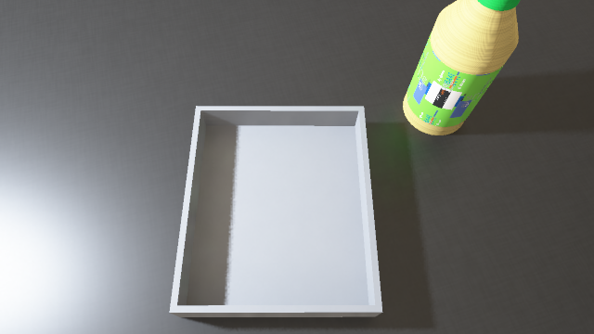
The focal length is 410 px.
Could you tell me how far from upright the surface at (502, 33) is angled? Around 30 deg.
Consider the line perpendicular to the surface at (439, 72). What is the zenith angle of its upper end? Around 90 deg.
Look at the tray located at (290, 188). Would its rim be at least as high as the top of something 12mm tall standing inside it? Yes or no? Yes.
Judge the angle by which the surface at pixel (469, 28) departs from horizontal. Around 60 deg.
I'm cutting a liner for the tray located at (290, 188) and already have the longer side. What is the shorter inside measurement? Around 136mm.
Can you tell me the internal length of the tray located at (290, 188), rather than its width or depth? Around 160mm.
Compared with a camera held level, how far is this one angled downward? Around 64 deg.
